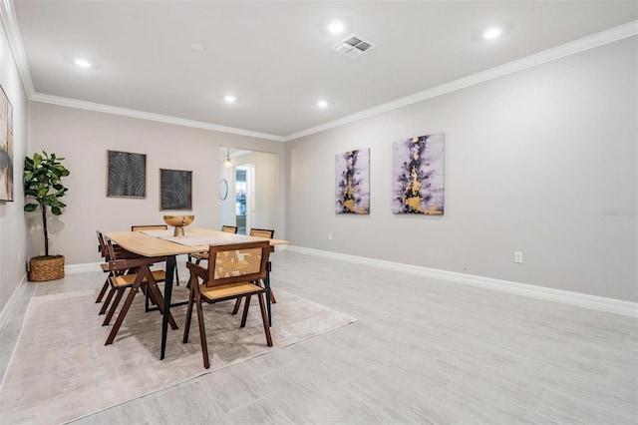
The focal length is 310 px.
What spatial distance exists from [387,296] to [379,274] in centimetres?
112

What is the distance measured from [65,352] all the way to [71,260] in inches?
132

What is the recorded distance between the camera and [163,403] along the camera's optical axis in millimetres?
1586

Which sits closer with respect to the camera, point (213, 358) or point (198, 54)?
point (213, 358)

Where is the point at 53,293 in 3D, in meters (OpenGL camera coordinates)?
(-3.03, -0.93, -3.57)

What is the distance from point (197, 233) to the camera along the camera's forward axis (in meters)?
3.37

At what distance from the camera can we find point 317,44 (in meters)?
3.15

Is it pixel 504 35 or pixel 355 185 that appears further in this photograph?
pixel 355 185

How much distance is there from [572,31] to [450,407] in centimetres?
347

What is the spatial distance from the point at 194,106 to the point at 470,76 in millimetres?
4063

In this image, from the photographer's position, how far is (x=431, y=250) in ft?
14.6

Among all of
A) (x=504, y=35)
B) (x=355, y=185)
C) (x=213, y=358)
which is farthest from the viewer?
(x=355, y=185)

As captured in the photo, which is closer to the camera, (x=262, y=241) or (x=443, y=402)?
(x=443, y=402)

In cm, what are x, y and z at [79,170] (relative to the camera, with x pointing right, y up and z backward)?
(-371, 66, -485)

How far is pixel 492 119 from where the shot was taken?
3.83 metres

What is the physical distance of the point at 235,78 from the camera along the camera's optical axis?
4.00 meters

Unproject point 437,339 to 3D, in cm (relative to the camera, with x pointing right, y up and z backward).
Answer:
(89, -96, -237)

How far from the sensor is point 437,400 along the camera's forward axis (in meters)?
1.63

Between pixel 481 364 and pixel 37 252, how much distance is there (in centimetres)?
569

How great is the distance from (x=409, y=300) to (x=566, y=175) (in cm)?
209

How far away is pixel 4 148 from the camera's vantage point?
2828 millimetres

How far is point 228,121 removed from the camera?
5961 mm

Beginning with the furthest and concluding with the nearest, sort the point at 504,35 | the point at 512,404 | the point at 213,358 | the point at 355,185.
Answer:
the point at 355,185, the point at 504,35, the point at 213,358, the point at 512,404
